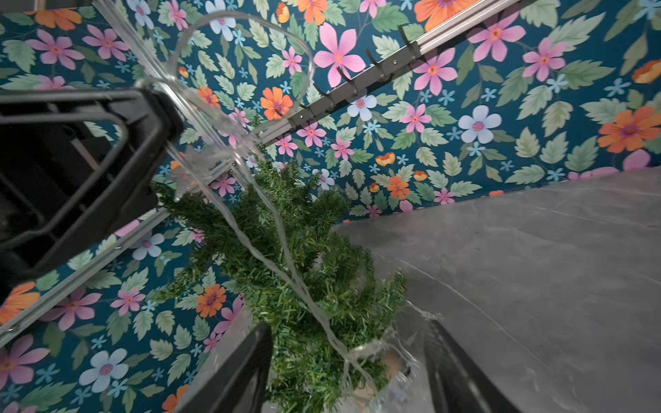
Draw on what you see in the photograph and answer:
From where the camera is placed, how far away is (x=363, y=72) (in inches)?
21.08

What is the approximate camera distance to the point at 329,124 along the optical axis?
69.5 cm

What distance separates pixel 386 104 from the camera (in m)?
0.597

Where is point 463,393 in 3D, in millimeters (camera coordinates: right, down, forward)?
(35, 51, 65)

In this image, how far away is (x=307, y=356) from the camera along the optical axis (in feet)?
0.772

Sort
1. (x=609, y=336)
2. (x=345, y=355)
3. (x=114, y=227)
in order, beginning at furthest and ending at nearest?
(x=609, y=336)
(x=345, y=355)
(x=114, y=227)

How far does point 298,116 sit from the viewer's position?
676 mm

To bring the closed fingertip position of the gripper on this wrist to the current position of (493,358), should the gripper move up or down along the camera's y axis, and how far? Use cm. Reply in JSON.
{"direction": "down", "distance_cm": 18.0}

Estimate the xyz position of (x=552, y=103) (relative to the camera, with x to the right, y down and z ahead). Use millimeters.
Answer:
(421, -183, 461)

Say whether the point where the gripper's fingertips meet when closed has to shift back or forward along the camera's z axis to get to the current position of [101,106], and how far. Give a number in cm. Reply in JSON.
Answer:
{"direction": "back", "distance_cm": 2.0}

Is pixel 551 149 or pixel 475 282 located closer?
pixel 475 282

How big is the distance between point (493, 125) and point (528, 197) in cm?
18.4

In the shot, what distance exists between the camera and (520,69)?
1.471 ft

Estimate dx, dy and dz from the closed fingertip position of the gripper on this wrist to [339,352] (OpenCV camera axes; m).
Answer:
(-0.002, 0.101, 0.152)

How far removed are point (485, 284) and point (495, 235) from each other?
0.403ft

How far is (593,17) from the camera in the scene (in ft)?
1.228

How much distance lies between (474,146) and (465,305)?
0.352 meters

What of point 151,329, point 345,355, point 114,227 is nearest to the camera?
point 114,227

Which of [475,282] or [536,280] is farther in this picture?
[475,282]

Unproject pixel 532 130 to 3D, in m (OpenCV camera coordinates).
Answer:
(0.416, -0.144, 0.503)

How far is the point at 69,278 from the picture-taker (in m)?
0.564

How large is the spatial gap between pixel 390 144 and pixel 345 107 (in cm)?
15.9

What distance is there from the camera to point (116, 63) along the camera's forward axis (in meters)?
0.719

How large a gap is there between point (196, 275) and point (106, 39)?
93.1 cm

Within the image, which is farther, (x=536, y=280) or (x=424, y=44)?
(x=424, y=44)

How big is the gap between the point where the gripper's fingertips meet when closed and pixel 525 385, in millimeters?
390

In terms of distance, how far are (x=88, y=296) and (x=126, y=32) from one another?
0.743 metres
